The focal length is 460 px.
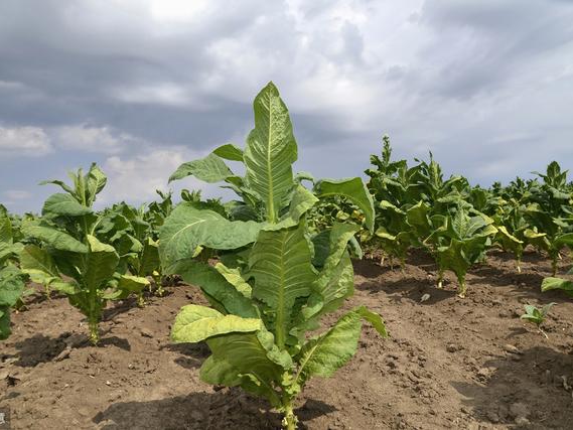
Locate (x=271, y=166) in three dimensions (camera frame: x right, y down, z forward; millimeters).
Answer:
(-97, -308, 2914)

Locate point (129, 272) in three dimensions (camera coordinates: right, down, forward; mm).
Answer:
(-2503, 914, 7217)

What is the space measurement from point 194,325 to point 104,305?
3.38m

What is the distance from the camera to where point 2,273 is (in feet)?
12.6

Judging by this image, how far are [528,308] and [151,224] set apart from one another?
20.0 feet

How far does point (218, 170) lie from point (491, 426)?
2.90 meters

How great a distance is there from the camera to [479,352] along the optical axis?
201 inches

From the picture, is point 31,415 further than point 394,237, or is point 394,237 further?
point 394,237

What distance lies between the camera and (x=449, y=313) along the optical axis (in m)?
6.38

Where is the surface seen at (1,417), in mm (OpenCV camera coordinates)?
(-2428, 1725, 3827)

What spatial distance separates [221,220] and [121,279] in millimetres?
3082

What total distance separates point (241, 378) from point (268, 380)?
18 cm

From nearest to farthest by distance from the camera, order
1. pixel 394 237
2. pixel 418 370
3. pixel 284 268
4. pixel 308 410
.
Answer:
pixel 284 268 < pixel 308 410 < pixel 418 370 < pixel 394 237

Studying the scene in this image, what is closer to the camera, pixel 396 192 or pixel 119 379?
pixel 119 379

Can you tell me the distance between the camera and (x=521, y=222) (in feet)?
28.2

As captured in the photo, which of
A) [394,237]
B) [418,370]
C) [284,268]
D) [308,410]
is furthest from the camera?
[394,237]

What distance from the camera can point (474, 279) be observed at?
8.03 m

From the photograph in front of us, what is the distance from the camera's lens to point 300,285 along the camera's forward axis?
2.91 metres

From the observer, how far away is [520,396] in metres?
4.06

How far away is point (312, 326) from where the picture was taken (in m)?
2.96

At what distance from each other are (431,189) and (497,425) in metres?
4.94

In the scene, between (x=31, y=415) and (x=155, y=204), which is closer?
(x=31, y=415)

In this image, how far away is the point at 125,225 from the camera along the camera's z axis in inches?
210
